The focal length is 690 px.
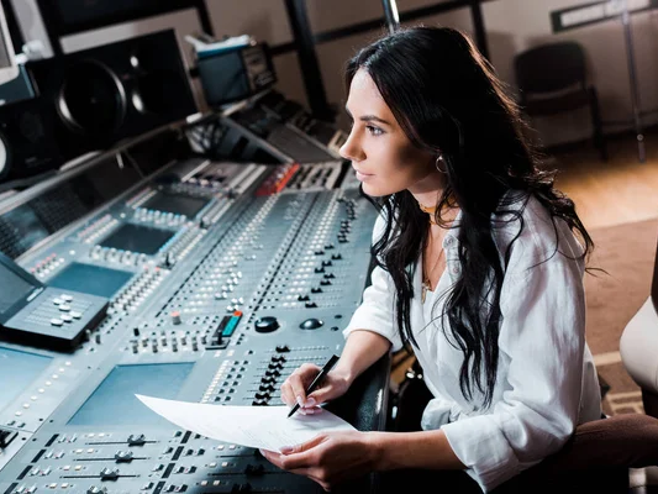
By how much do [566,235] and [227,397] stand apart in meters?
0.66

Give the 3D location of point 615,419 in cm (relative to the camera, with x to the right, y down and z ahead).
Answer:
(45, 27, 111)

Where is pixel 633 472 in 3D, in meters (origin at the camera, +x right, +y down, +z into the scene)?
(0.52, 0.39, 1.20)

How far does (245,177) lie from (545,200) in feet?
5.69

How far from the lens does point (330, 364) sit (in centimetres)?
126

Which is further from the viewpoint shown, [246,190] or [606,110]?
[606,110]

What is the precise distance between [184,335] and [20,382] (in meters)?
0.34

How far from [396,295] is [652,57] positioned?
4.73m

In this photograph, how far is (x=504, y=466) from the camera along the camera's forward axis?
1055 mm

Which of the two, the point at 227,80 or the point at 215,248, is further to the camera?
the point at 227,80

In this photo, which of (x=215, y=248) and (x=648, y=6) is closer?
(x=215, y=248)

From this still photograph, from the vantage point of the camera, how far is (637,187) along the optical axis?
426 centimetres

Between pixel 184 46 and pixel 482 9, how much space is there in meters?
2.22

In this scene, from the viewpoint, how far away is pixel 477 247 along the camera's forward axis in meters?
1.13

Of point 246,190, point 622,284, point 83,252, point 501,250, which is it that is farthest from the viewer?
point 622,284

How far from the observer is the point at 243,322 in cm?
154

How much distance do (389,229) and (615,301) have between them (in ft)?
6.24

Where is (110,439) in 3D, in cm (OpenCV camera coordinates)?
(-38, 33, 120)

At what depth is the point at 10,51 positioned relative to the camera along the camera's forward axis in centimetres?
213

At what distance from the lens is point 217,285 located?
1.77 m

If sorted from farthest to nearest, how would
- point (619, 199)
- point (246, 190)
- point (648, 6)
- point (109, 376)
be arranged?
1. point (648, 6)
2. point (619, 199)
3. point (246, 190)
4. point (109, 376)

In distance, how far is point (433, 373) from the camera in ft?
4.50

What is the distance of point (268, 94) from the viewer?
4.03 m
